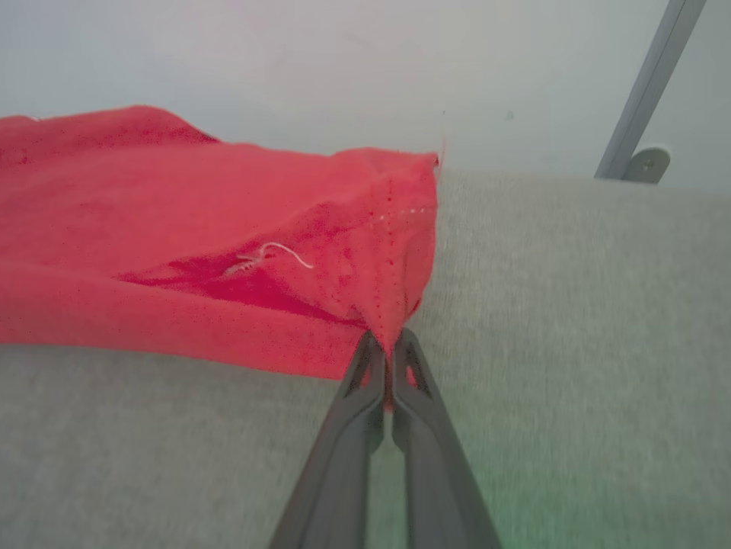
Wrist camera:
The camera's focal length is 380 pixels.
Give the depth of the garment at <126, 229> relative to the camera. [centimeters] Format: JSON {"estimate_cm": 22.7}
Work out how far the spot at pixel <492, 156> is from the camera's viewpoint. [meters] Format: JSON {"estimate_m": 0.356}
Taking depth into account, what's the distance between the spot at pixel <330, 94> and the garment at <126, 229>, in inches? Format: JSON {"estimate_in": 8.0}
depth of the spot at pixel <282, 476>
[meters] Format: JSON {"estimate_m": 0.145}
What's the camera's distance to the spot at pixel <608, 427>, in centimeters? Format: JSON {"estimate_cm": 14.9}
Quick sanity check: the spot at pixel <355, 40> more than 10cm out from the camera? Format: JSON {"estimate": true}
